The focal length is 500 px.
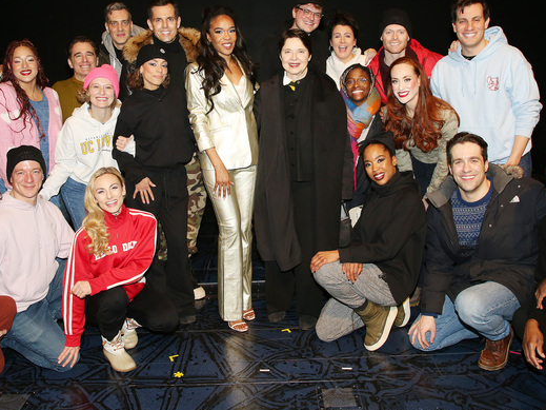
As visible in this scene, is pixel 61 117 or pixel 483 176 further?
pixel 61 117

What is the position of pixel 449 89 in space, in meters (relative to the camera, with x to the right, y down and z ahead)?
(1.02, -0.67, 2.90)

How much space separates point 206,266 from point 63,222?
1.43m

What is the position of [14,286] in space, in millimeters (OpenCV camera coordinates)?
(-1291, 404, 2499)

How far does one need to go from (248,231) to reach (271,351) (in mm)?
682

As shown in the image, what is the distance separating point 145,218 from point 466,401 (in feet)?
5.73

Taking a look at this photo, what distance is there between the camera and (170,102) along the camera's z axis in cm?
278

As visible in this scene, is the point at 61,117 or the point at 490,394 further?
the point at 61,117

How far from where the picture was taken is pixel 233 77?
275 cm

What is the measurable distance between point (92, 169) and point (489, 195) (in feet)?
7.06

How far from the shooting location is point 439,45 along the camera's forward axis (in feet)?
21.5

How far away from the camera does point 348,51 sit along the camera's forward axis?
315 centimetres

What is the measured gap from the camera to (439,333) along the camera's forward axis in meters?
2.59

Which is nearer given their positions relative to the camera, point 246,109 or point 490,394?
point 490,394

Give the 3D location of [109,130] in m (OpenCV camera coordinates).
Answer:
(-0.95, -0.43, 2.88)

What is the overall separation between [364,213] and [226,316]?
100cm

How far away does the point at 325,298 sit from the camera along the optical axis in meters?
3.29

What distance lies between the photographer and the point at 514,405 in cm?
216

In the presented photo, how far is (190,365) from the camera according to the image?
8.39 ft

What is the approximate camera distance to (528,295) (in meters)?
2.39

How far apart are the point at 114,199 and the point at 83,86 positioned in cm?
92
